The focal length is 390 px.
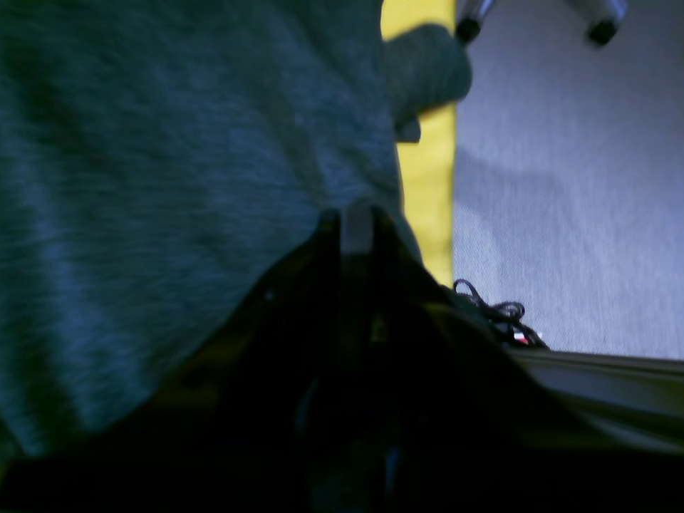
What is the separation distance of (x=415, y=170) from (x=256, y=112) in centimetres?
6.3

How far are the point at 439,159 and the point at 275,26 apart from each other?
0.08 metres

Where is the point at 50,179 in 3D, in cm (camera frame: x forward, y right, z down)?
(11.3, -8.5, -2.2)

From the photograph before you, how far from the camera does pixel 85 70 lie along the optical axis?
0.395 ft

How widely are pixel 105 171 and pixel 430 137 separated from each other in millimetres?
116

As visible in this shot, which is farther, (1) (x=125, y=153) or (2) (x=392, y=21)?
(2) (x=392, y=21)

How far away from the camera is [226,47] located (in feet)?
0.44

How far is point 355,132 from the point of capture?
5.54 inches

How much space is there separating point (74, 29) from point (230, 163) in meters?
0.06

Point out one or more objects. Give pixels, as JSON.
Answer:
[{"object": "pale grey floor", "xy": [625, 186]}]

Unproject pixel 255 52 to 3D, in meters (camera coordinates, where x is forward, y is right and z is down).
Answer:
(0.136, -0.030, -0.071)

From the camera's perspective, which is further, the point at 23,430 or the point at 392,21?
the point at 392,21

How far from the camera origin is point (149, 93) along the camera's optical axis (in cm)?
12.6

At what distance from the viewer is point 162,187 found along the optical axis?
0.12 m

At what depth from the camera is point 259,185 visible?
130 mm

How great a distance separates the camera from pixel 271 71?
0.14 meters

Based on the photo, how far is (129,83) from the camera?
124mm
